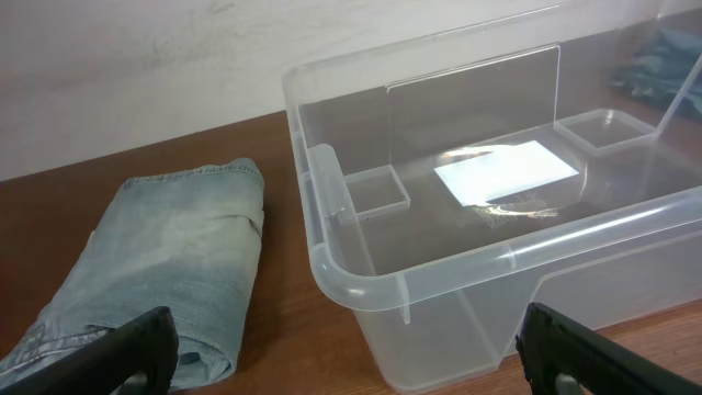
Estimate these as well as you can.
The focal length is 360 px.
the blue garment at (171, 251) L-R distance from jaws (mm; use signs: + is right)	-154
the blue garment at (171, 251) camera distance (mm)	301
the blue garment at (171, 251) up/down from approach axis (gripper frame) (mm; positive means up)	-101
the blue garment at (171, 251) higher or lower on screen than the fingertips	higher
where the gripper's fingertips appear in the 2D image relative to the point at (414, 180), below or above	below
